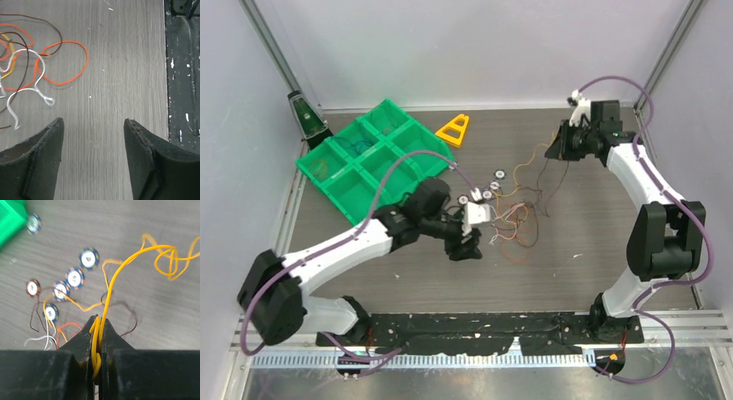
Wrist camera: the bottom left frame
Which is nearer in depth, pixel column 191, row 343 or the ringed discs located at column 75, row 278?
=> pixel column 191, row 343
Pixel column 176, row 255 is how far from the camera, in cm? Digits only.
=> 26.1
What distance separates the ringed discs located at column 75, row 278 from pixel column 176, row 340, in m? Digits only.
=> 0.202
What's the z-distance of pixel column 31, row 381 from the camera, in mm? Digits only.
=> 31
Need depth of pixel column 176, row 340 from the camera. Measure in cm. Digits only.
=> 26.9
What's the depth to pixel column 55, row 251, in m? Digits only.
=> 0.355
